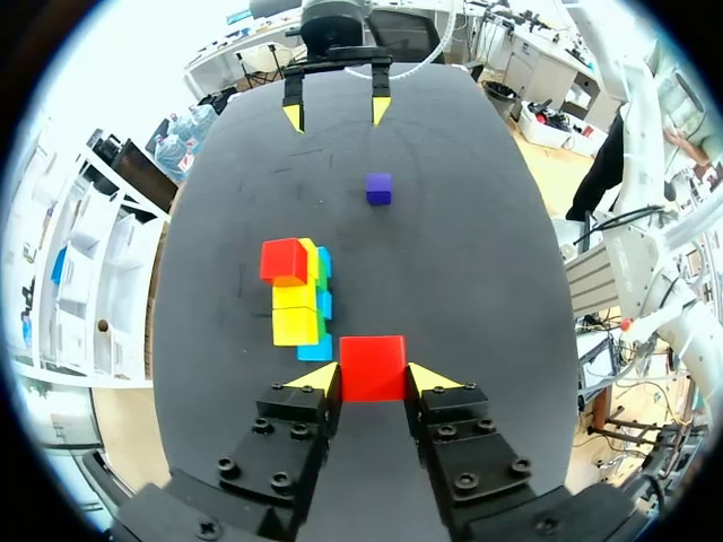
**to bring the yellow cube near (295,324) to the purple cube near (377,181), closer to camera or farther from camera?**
farther

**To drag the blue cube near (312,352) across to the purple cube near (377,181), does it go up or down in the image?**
up

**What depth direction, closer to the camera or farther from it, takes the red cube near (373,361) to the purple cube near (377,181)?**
farther

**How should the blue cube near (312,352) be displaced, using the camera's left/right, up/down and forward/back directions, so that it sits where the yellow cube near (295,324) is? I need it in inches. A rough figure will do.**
0 inches to the left, then 2 inches up, then 2 inches back

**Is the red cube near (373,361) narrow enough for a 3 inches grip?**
yes

